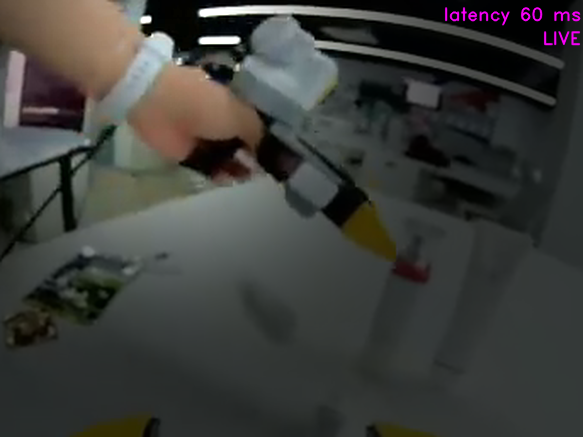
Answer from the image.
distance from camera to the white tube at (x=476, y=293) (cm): 30.2
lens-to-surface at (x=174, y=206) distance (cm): 73.4
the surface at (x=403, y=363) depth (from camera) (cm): 37.5
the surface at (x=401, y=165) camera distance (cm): 238.4
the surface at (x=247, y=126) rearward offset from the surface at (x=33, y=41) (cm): 9.1
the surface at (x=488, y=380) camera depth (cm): 36.2
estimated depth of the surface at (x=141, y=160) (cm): 343.6
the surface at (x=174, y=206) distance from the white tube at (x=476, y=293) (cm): 61.1
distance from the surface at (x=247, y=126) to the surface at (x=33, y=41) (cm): 16.5
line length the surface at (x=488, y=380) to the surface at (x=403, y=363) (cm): 12.0
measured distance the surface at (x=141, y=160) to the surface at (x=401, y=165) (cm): 251.0
